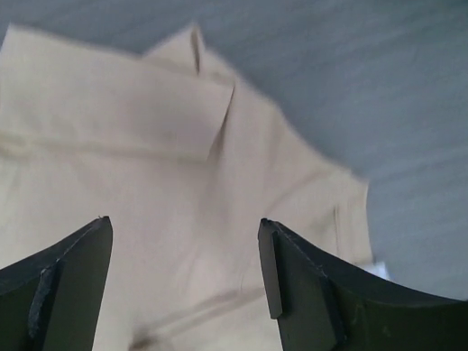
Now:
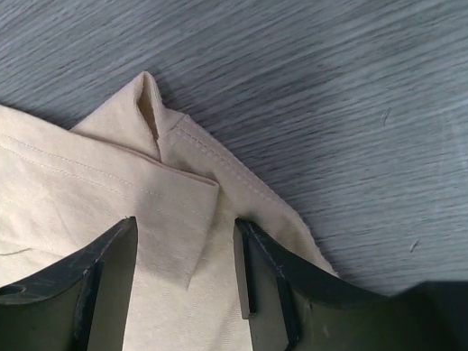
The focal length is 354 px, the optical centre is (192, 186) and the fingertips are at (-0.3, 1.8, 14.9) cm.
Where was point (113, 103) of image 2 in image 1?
[172, 41]
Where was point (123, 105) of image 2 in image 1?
[180, 42]
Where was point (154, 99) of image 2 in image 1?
[199, 41]
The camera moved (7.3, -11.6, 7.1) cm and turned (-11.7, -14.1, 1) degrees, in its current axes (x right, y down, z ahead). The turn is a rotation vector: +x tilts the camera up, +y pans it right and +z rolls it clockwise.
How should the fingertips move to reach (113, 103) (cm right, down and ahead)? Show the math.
Match in image 1: (172, 41)
Lens distortion: small
With the camera's turn undone = (172, 41) rotated by (11.7, 14.1, -1) degrees = (259, -57)
Disparity in y = -57 - 103 = -160 px
Pixels from centre = -57 - 186 = -243 px
Depth = (focal length * move down - pixels from centre * move ahead) / disparity = (354 * (-11.6) - (-243) * 7.1) / (-160) = (-4106.4 - (-1725.3)) / (-160) = -2381.1 / (-160) = 14.9 cm
Right of the camera = (x - centre x) * depth / focal length = (113 - 192) * 14.9 / 354 = -3.3 cm
Down from the camera = (y - centre y) * depth / focal length = (103 - 186) * 14.9 / 354 = -3.5 cm
Offset = (right, down, depth) - fingertips = (-3.3, -3.5, 14.9) - (-0.3, 1.8, 14.9) = (-3.0, -5.3, 0.0) cm
Between the fingers? no
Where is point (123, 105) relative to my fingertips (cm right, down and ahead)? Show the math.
Match in image 1: (180, 42)
Lens distortion: small
With the camera's turn undone = (180, 42) rotated by (11.7, 14.1, -1) degrees = (269, -57)
Disparity in y = -57 - 105 = -162 px
Pixels from centre = -57 - 186 = -243 px
Depth = (focal length * move down - pixels from centre * move ahead) / disparity = (354 * (-11.6) - (-243) * 7.1) / (-162) = (-4106.4 - (-1725.3)) / (-162) = -2381.1 / (-162) = 14.7 cm
Right of the camera = (x - centre x) * depth / focal length = (123 - 192) * 14.7 / 354 = -2.9 cm
Down from the camera = (y - centre y) * depth / focal length = (105 - 186) * 14.7 / 354 = -3.4 cm
Offset = (right, down, depth) - fingertips = (-2.9, -3.4, 14.7) - (-0.3, 1.8, 14.9) = (-2.6, -5.2, -0.2) cm
Between the fingers? no
